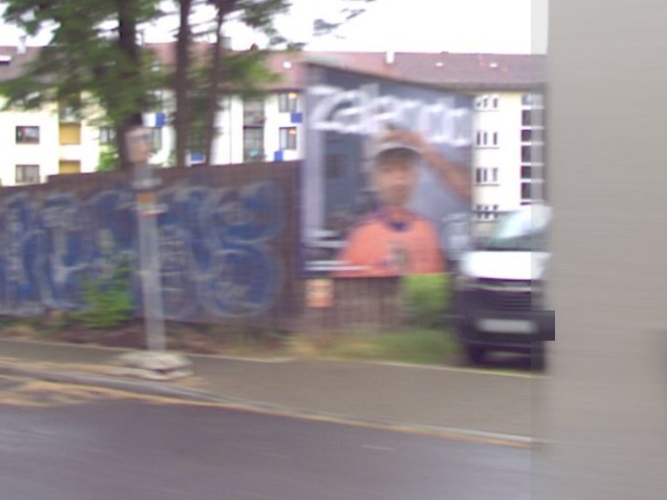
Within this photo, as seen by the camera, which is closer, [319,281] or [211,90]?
[319,281]

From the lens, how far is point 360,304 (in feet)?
43.1

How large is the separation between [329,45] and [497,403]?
6895 mm

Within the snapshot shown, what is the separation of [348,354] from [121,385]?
2.94 metres

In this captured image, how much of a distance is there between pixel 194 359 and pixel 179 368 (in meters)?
2.06

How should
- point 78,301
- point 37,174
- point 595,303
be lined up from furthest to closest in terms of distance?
point 37,174
point 78,301
point 595,303

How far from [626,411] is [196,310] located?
616cm

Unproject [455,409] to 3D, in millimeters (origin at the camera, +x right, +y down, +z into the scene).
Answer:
(1090, 1415, 9333)

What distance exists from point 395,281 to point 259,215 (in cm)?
212

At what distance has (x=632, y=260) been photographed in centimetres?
1142

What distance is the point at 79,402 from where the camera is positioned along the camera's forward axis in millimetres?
10487

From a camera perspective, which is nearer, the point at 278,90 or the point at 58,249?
the point at 58,249

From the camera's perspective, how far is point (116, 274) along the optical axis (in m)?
14.2

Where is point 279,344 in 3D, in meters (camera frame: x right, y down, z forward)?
(-0.71, 1.16, 12.68)

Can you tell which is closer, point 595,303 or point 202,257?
point 595,303

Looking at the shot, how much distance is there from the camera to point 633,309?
1133 cm

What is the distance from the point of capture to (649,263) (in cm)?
1153

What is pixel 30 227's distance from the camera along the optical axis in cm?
1548

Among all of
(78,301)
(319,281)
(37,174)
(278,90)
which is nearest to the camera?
(319,281)

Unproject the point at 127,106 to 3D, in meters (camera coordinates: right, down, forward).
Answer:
(-2.81, -1.90, 13.46)

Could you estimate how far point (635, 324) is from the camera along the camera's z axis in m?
11.5

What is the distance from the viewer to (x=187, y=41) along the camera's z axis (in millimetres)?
13921

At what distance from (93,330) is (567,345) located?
6.66 m
